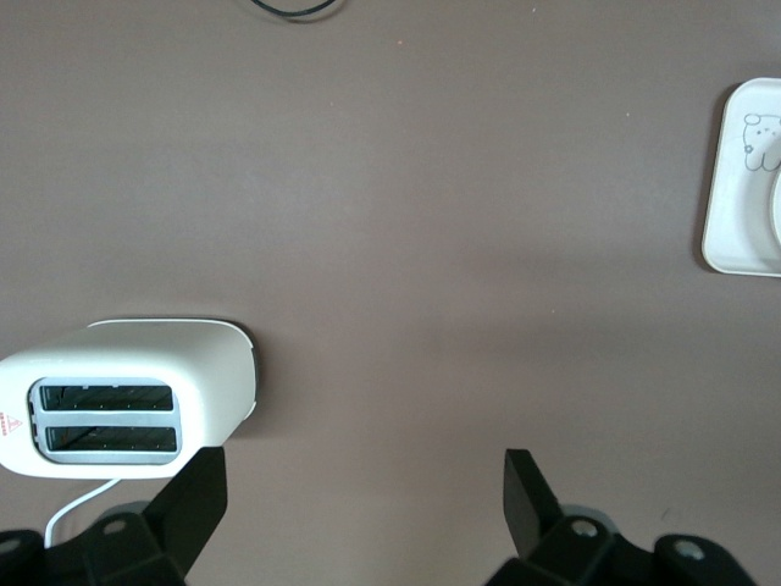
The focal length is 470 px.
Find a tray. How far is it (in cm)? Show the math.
Position in the image: (732, 160)
Opposite edges: (741, 84), (741, 274)
Span in the image = 274 - 84 = 190 px
Physical span ≈ 21.7 cm
Distance = focal length * physical span / span in the image = 470 * 21.7 / 190 = 53.7 cm
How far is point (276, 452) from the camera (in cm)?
61.8
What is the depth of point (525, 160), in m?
0.556
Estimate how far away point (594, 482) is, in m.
0.615
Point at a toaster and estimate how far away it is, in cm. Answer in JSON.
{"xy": [123, 397], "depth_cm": 49.1}
